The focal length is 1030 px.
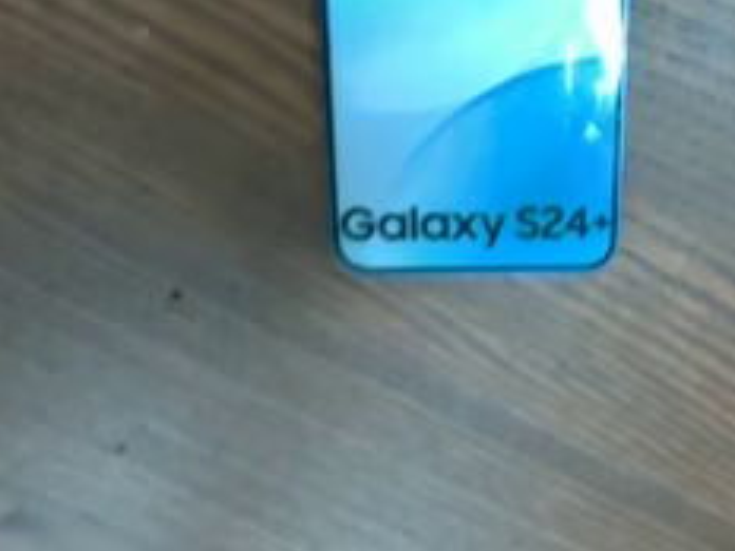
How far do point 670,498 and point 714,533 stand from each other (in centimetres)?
1.9

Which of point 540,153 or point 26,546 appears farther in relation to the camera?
point 26,546

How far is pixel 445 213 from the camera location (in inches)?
10.53

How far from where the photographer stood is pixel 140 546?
1.030ft

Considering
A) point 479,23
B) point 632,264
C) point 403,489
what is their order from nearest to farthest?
point 479,23
point 632,264
point 403,489

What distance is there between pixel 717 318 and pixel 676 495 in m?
0.057

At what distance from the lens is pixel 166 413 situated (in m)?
0.300

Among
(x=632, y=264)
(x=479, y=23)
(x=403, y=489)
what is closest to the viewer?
(x=479, y=23)

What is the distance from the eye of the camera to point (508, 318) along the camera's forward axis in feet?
0.932

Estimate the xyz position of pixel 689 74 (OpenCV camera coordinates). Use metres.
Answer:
(0.084, -0.053, 0.259)

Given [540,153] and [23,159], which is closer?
[540,153]

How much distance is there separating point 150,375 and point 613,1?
0.523 ft

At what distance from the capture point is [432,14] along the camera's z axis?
25.3 cm

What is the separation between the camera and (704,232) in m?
0.272

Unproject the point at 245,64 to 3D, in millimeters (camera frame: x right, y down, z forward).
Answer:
(-29, -53, 269)

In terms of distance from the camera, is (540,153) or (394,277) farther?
(394,277)

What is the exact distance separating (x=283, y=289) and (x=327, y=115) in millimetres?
51

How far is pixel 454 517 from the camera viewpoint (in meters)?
0.304

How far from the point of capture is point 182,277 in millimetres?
288

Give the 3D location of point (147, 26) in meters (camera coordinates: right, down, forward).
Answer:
(-0.052, -0.061, 0.268)

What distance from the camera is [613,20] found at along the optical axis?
0.249 meters

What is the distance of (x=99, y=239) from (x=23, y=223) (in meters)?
0.019

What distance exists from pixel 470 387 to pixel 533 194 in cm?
6.1
